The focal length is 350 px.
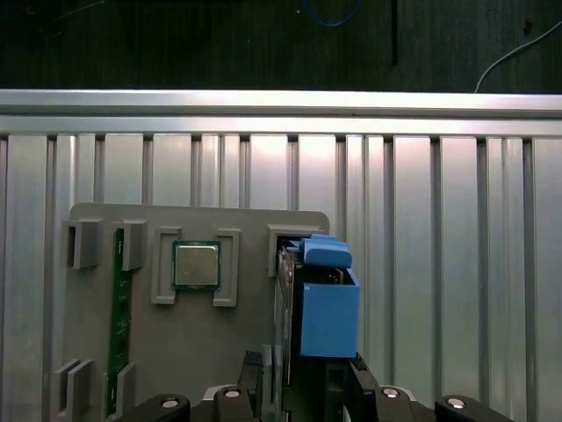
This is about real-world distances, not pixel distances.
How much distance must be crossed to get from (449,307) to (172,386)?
0.764ft

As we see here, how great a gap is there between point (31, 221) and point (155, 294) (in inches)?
4.77

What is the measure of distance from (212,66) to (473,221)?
1.021 m

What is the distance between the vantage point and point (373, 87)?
1121mm

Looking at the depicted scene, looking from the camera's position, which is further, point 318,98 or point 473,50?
point 473,50

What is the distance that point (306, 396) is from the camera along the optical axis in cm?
12.9

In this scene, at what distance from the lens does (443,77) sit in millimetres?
1137

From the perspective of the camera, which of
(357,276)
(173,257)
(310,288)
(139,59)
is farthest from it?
(139,59)

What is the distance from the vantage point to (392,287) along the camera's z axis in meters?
0.286

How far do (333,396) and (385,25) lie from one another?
126.0 cm

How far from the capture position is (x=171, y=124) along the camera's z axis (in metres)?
0.284

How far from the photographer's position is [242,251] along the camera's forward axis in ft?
0.902

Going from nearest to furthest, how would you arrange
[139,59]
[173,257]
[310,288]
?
1. [310,288]
2. [173,257]
3. [139,59]

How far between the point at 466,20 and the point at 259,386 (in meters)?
1.402

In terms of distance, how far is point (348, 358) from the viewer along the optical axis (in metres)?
0.128

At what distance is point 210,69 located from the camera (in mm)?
1105

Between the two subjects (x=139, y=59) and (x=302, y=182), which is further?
(x=139, y=59)

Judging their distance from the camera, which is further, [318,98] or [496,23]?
[496,23]

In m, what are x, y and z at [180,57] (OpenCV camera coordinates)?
(-0.322, -0.503, 1.104)

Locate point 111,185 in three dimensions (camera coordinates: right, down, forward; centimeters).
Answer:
(-13.8, -2.3, 28.1)

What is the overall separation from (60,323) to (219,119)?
0.210 meters

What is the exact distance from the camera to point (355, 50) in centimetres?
112.2

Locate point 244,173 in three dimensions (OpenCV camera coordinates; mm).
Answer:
(-30, -34, 287)
